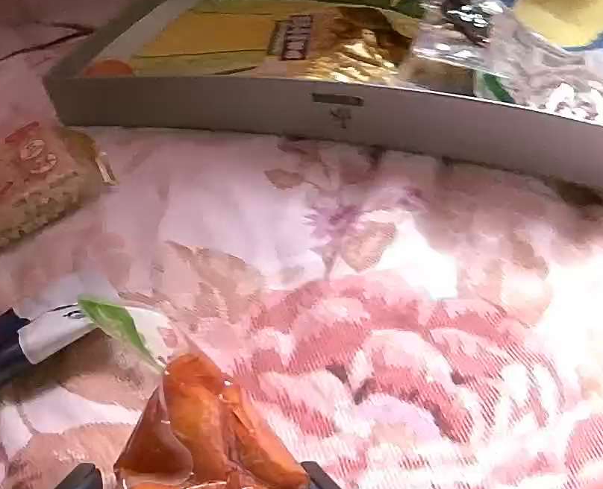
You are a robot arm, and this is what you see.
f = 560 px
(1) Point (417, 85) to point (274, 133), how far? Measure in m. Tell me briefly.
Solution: The distance from point (417, 85) to point (274, 133) is 0.077 m.
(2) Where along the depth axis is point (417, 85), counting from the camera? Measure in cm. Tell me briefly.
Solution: Seen from the camera, point (417, 85) lies at a depth of 26.9 cm.
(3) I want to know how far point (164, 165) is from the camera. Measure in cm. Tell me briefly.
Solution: The range from the camera to point (164, 165) is 27.8 cm.
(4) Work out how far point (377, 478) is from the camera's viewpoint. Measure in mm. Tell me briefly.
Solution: Point (377, 478) appears at a camera distance of 162 mm.
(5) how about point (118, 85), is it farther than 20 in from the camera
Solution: no
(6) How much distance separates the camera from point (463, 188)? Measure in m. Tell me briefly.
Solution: The z-distance from the camera to point (463, 188) is 0.248 m.
